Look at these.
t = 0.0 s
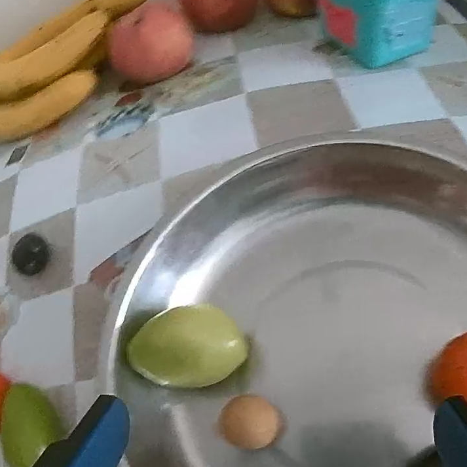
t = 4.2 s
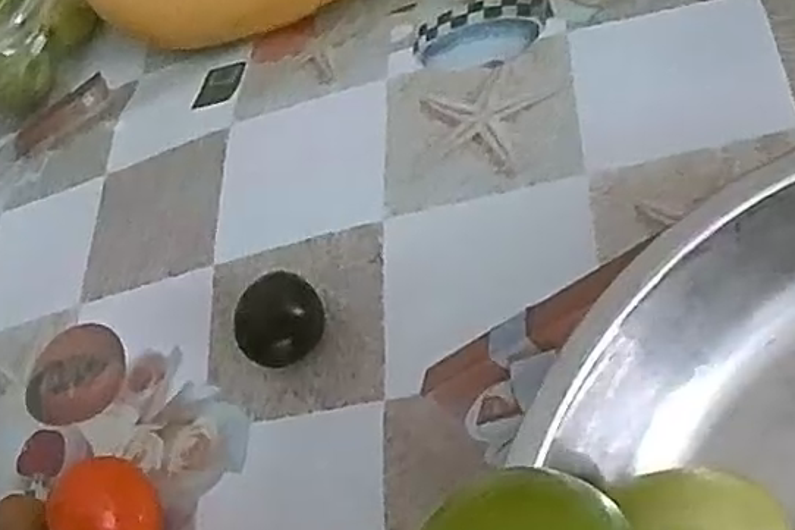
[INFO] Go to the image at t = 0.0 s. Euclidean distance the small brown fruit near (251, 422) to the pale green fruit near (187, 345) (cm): 4.3
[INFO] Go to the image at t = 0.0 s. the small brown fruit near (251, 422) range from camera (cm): 16.7
